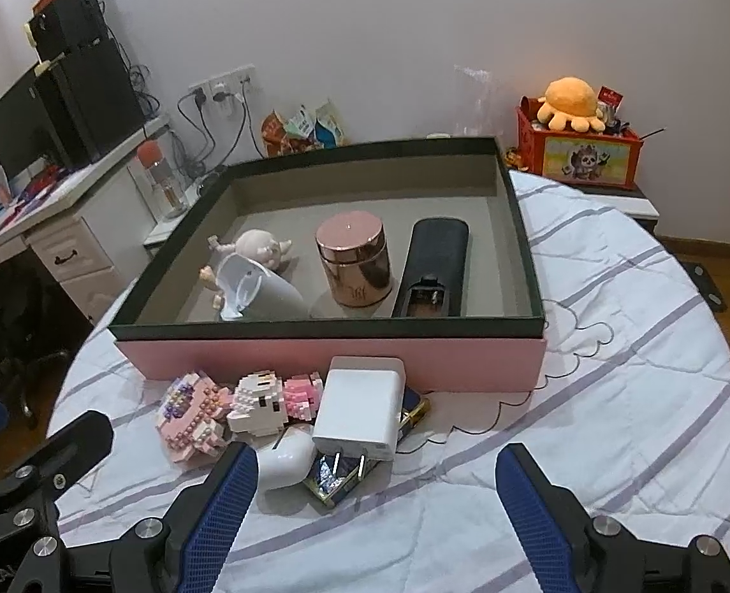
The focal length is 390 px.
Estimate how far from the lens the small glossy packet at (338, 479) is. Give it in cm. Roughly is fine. Around 17 cm
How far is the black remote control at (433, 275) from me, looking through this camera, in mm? Around 251 mm
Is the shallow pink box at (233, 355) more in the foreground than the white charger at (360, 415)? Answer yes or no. No
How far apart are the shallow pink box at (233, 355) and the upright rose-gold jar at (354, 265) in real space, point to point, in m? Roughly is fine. Around 0.09 m
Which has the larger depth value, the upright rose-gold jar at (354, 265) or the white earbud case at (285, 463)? The upright rose-gold jar
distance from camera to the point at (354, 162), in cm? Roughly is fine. Around 36 cm
